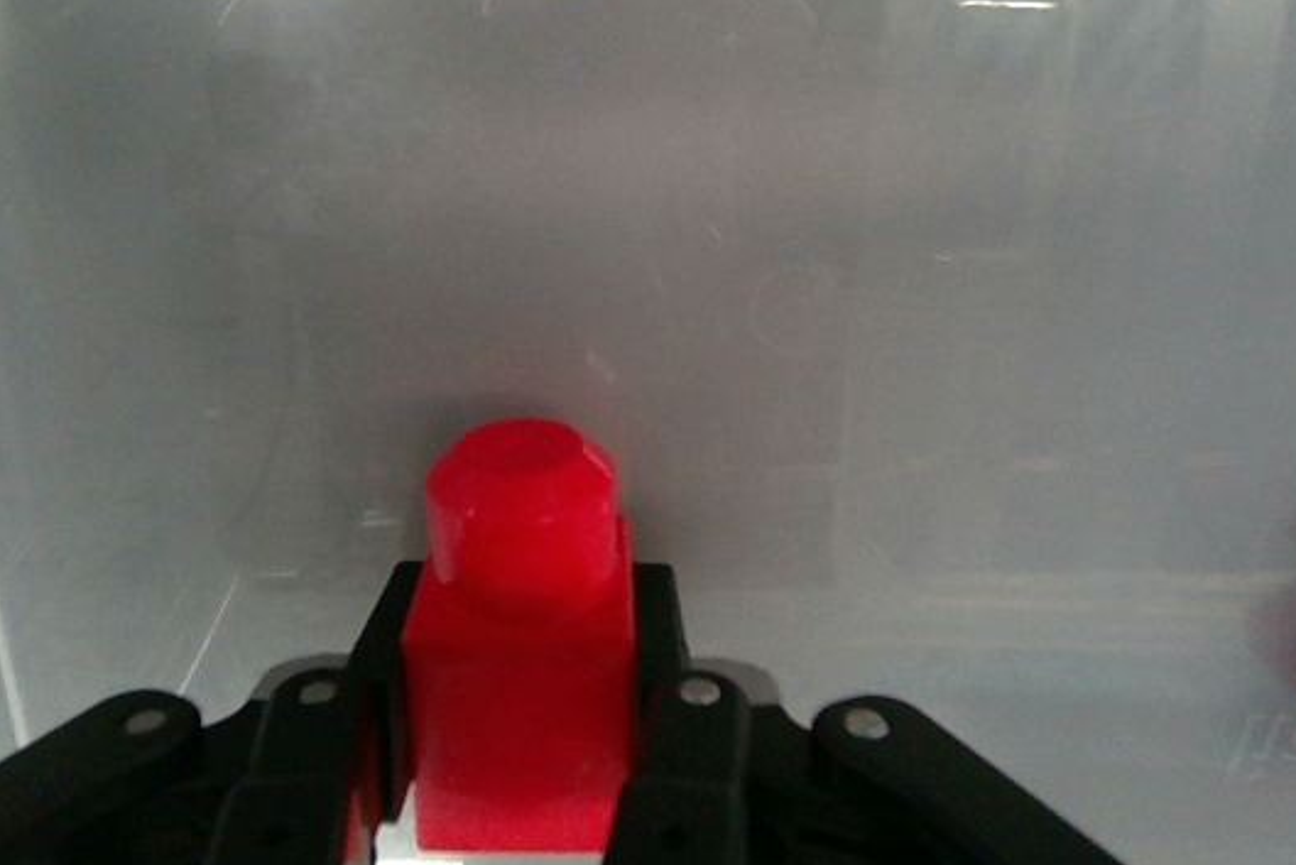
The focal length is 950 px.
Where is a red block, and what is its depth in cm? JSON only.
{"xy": [520, 643], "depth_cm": 12.4}
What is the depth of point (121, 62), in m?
0.130
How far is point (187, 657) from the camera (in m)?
0.164
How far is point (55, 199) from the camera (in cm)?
13.7
